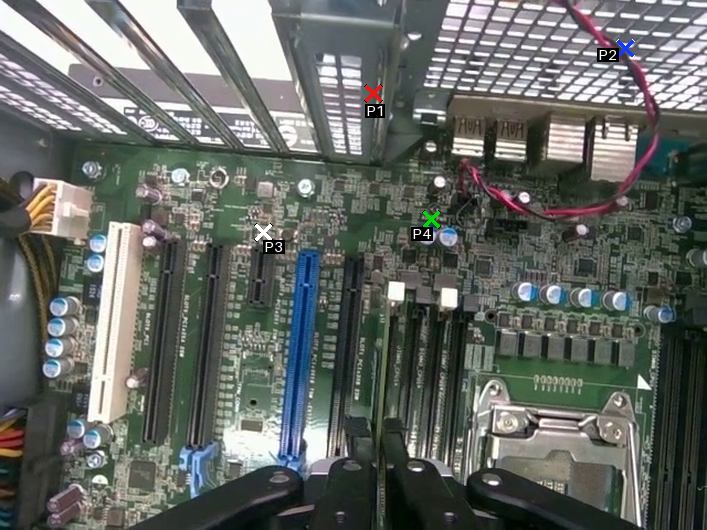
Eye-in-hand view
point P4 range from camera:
19.7 cm
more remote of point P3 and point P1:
point P3
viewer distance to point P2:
12.3 cm
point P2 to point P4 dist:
9.4 cm
